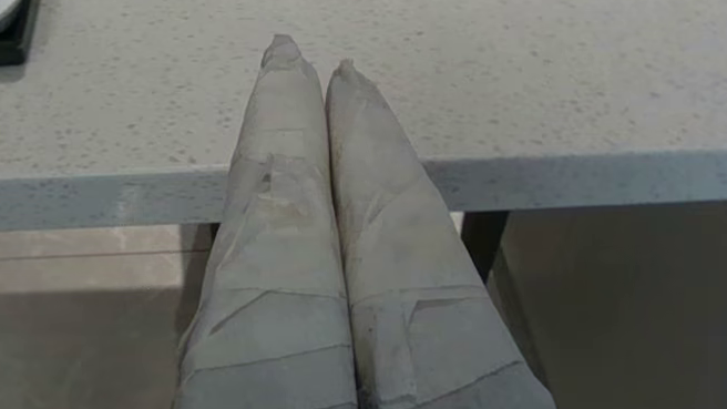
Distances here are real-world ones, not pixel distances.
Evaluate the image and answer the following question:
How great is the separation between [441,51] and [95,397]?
0.993 meters

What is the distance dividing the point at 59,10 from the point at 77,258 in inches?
40.01

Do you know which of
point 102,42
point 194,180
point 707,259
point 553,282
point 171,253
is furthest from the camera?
point 171,253

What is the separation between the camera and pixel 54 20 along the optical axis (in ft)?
1.286

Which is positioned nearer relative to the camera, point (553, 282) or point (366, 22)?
point (366, 22)

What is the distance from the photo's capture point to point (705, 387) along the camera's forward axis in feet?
2.459

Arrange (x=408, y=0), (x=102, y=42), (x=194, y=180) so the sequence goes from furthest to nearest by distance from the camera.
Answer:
(x=408, y=0), (x=102, y=42), (x=194, y=180)

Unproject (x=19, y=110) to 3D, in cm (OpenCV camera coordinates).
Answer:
(-17.4, -4.7, 34.2)

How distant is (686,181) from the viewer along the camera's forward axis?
1.264 feet

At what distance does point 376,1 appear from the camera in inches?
16.86

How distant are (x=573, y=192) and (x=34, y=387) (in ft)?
3.504

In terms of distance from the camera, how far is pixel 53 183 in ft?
1.041

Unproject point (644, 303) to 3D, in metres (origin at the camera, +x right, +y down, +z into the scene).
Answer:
(0.302, 0.104, 0.834)

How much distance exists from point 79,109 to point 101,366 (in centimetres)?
96.2

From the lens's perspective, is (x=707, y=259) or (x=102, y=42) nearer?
(x=102, y=42)

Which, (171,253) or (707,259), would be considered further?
(171,253)

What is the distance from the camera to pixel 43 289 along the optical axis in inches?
50.16

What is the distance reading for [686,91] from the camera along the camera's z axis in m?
0.399

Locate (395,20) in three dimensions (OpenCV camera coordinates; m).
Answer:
(0.019, -0.108, 0.416)

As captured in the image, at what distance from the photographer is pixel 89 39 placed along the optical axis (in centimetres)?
38.2

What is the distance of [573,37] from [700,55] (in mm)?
69

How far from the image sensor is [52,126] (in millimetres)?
336
